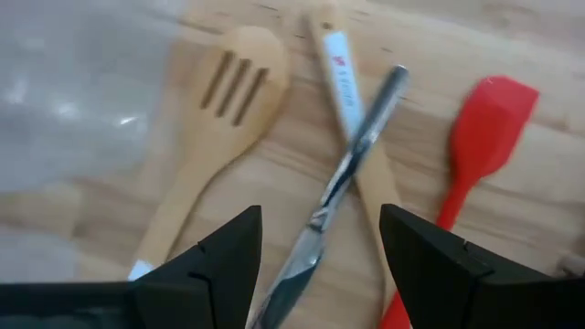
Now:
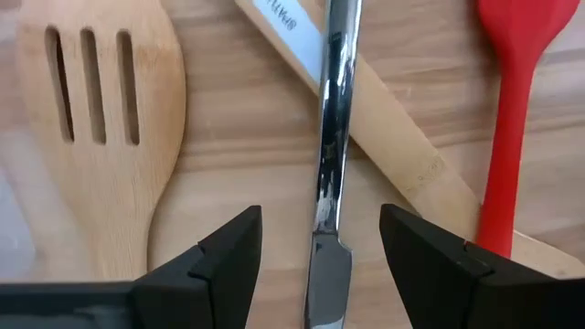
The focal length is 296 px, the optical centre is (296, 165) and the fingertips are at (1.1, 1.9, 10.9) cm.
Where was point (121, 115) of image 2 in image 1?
[237, 108]
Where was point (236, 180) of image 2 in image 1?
[277, 172]
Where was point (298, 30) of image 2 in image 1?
[352, 107]
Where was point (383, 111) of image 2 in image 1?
[379, 171]
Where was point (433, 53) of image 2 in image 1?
[421, 153]
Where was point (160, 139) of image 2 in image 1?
[249, 130]
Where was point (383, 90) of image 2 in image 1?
[384, 159]
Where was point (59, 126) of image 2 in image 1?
[201, 99]
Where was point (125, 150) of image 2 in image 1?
[228, 127]
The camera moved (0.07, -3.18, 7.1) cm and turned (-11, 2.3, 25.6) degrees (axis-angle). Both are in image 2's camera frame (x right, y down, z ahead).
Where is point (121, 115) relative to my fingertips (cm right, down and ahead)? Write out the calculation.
Same point in image 1: (237, 108)
Lens distortion: small
Corrected for the turn = (237, 108) rotated by (11, -2.3, -25.6) degrees = (189, 84)
Shift in x = 189 - 121 = 68 px
Pixels from centre = 189 - 296 = -107 px
Depth = (focal length * move right - pixels from centre * move ahead) / shift = (296 * 0.07 - (-107) * 7.1) / 68 = (20.72 - (-759.7)) / 68 = 780.42 / 68 = 11.5 cm
Right of the camera = (x - centre x) * depth / focal length = (121 - 296) * 11.5 / 296 = -6.8 cm
Down from the camera = (y - centre y) * depth / focal length = (115 - 165) * 11.5 / 296 = -1.9 cm
Offset = (right, down, depth) - fingertips = (-6.8, -1.9, 11.5) - (1.1, 1.9, 10.9) = (-7.9, -3.8, 0.6) cm
Between the fingers? no
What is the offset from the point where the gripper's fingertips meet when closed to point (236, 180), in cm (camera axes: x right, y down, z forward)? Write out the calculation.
Same point in image 1: (277, 172)
Lens distortion: small
Corrected for the turn = (277, 172) rotated by (11, -2.3, -25.6) degrees = (257, 127)
Shift in y = 127 - 180 = -53 px
Pixels from centre = 127 - 165 = -38 px
Depth = (focal length * move down - pixels from centre * move ahead) / shift = (296 * (-3.18) - (-38) * 7.1) / (-53) = (-941.28 - (-269.8)) / (-53) = -671.48 / (-53) = 12.7 cm
Right of the camera = (x - centre x) * depth / focal length = (236 - 296) * 12.7 / 296 = -2.6 cm
Down from the camera = (y - centre y) * depth / focal length = (180 - 165) * 12.7 / 296 = 0.6 cm
Offset = (right, down, depth) - fingertips = (-2.6, 0.6, 12.7) - (1.1, 1.9, 10.9) = (-3.7, -1.3, 1.8) cm
Between the fingers? no
